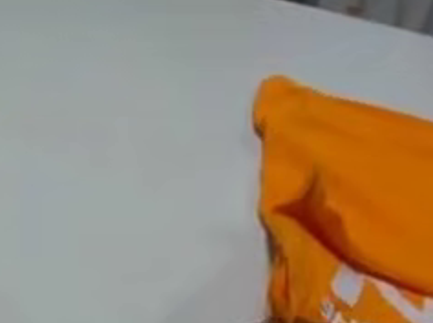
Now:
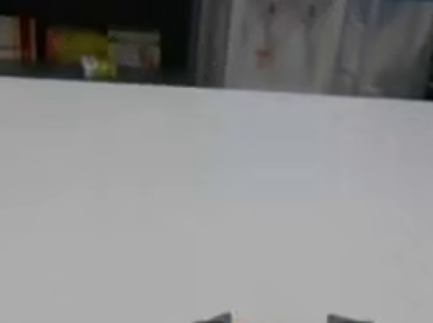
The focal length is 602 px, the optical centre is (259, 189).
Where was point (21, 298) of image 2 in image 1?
[129, 112]
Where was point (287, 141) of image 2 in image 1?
[366, 57]
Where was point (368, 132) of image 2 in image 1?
out of view
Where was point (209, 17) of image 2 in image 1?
out of view
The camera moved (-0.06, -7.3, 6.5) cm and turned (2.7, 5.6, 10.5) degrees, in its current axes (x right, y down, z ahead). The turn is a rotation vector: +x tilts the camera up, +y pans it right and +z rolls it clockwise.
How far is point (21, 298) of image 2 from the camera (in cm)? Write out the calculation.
Same point in image 1: (129, 112)
Lens distortion: small
With the camera's turn undone = (129, 112) rotated by (-2.7, -5.6, -10.5) degrees = (57, 170)
Parallax in y = 170 - 298 = -128 px
Pixels from centre = 170 - 189 = -19 px
Depth = (focal length × move down - pixels from centre × move ahead) / parallax = (602 × (-7.3) - (-19) × 6.5) / (-128) = (-4394.6 - (-123.5)) / (-128) = -4271.1 / (-128) = 33.4 cm
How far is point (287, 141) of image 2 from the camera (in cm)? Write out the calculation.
Same point in image 1: (366, 57)
Lens distortion: small
With the camera's turn undone = (366, 57) rotated by (-2.7, -5.6, -10.5) degrees = (283, 76)
Parallax in y = 76 - 141 = -65 px
Pixels from centre = 76 - 189 = -113 px
Depth = (focal length × move down - pixels from centre × move ahead) / parallax = (602 × (-7.3) - (-113) × 6.5) / (-65) = (-4394.6 - (-734.5)) / (-65) = -3660.1 / (-65) = 56.3 cm
